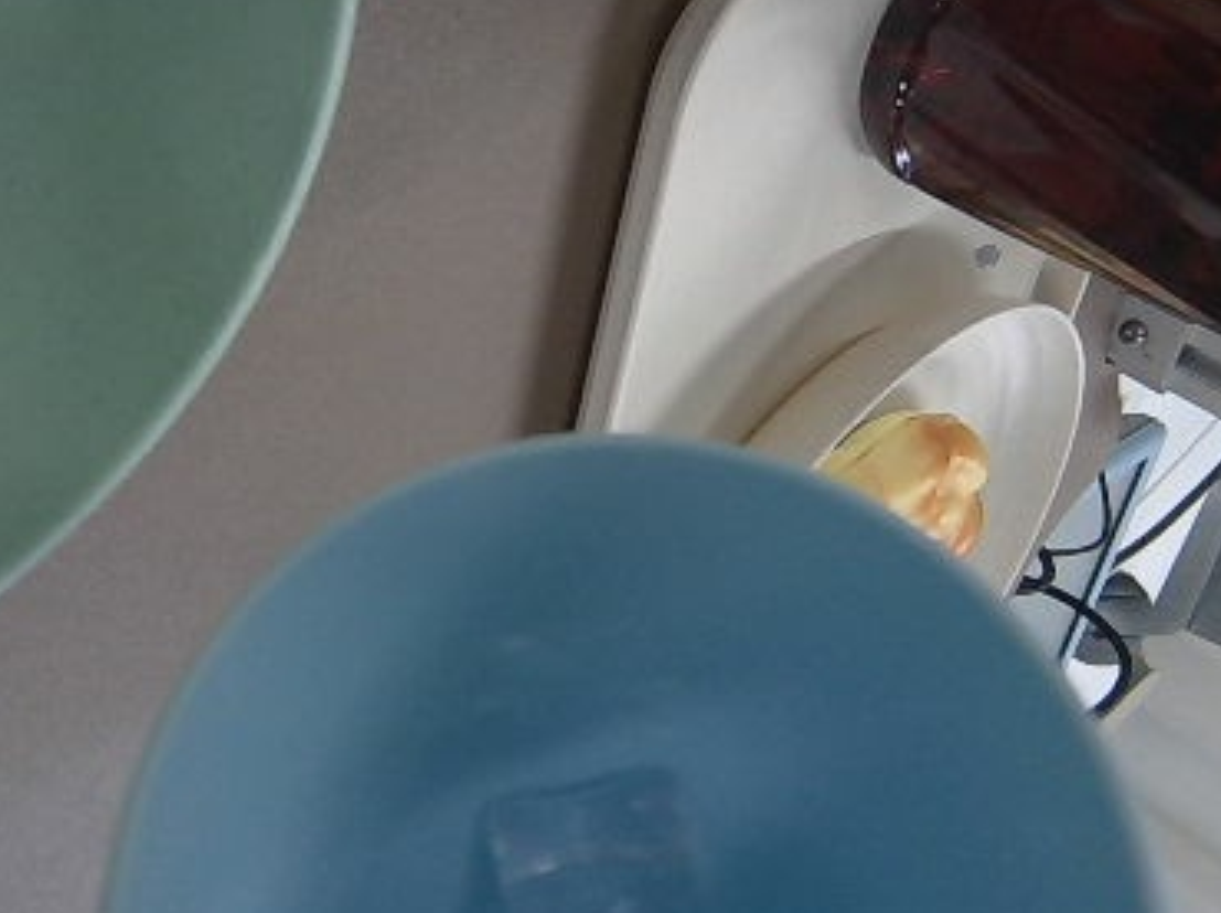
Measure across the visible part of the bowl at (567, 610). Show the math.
True size ≈ 8.6 cm
Edges: (153, 750), (1096, 750)
Size in pixels = 1096 - 153 = 943 px
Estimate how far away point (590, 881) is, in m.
0.167
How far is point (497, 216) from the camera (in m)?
0.273
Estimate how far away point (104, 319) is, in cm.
16.0
